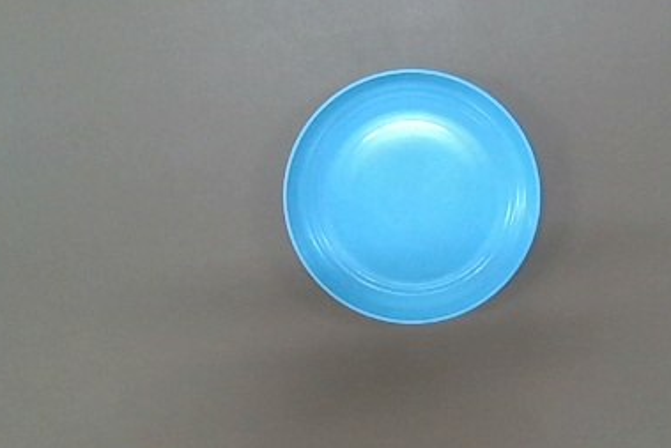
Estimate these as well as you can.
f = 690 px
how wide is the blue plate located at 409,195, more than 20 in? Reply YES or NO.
NO

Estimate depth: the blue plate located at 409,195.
21.4 in

